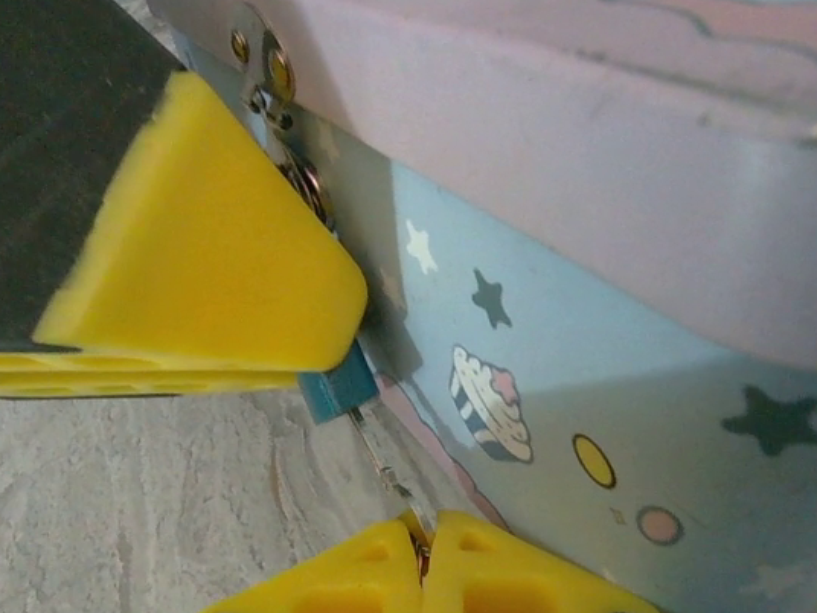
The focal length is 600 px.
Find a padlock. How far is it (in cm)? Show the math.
Pixel: (334, 394)
Endpoints: (305, 400), (369, 368)
Apparent span = sqrt((369 - 305)**2 + (400 - 368)**2) = 72 px
Physical span ~ 1.1 cm
Depth = focal length * physical span / apparent span = 600 * 1.1 / 72 = 9.2 cm
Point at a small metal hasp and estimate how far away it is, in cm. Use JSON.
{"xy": [264, 70], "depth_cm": 8.2}
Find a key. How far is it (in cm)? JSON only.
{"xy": [384, 470], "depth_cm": 16.3}
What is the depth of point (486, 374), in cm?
7.6
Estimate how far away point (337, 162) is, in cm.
8.3
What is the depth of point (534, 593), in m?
0.071
